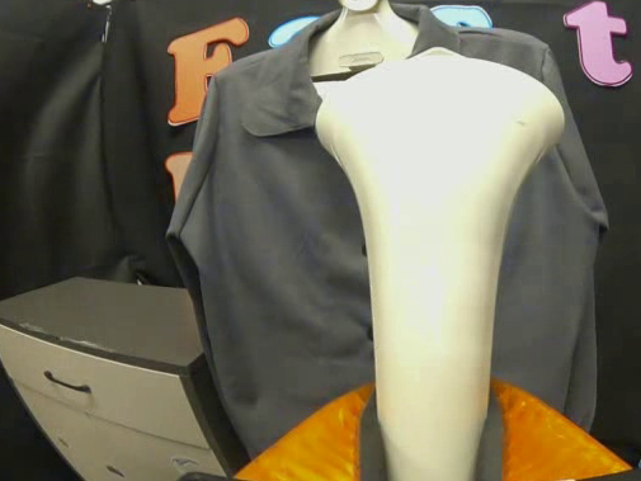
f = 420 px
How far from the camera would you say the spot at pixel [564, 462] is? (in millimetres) 75 mm
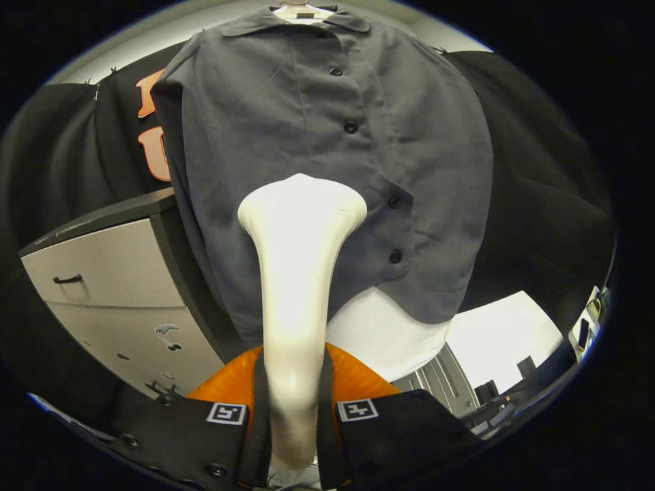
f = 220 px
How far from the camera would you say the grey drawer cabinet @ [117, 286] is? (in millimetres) 224 mm
